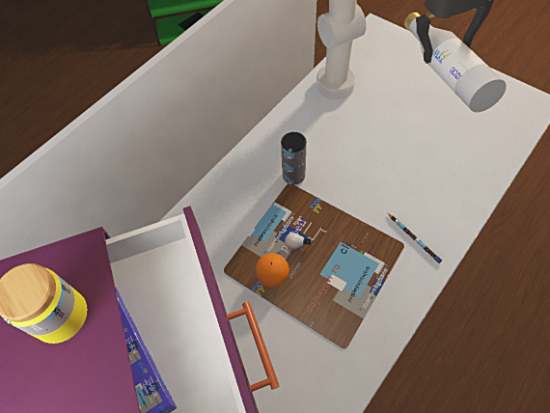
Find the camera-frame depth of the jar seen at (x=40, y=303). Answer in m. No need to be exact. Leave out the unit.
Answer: 0.50
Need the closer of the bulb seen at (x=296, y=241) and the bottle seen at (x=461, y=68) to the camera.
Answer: bottle
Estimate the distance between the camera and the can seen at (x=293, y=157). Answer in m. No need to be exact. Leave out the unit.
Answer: 0.97
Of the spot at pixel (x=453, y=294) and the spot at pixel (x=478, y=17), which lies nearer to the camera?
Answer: spot at pixel (x=478, y=17)
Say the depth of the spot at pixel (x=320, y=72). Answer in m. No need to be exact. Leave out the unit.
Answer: 1.19
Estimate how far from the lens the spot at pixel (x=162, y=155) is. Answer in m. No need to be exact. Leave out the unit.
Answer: 1.25
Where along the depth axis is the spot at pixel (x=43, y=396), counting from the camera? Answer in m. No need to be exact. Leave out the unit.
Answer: 0.55
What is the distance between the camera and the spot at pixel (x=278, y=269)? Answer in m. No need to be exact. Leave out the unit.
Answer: 0.90
